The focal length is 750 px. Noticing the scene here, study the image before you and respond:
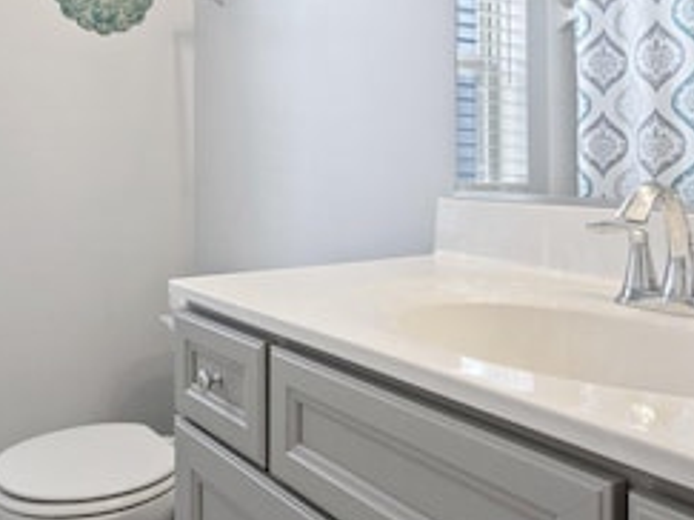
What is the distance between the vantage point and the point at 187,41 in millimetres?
2175

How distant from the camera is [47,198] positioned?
6.49 ft

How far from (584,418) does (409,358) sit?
189mm

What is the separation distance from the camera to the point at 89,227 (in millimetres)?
2071

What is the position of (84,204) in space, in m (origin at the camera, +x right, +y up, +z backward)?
(-0.76, 0.16, -2.05)

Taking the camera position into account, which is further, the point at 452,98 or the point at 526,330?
the point at 452,98

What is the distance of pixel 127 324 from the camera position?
2.19m

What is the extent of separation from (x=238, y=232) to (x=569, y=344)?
1179 mm

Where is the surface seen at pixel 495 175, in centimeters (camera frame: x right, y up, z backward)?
(25, 16, -139)

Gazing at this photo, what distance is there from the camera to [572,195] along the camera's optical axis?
1.29 metres

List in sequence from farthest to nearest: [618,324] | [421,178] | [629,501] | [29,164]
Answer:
[29,164] > [421,178] > [618,324] > [629,501]

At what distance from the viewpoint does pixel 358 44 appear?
1606mm

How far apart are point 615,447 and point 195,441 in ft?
2.28

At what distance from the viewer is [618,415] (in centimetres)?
63

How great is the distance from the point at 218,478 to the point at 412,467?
400mm

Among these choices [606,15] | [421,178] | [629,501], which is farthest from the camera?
[421,178]

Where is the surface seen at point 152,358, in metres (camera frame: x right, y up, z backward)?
(-0.60, -0.29, -2.26)

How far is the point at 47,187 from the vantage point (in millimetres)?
1974

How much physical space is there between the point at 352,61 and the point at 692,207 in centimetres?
76

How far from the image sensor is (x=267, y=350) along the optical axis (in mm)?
973

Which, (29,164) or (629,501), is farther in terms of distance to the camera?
(29,164)

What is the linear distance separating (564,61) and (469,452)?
808 mm
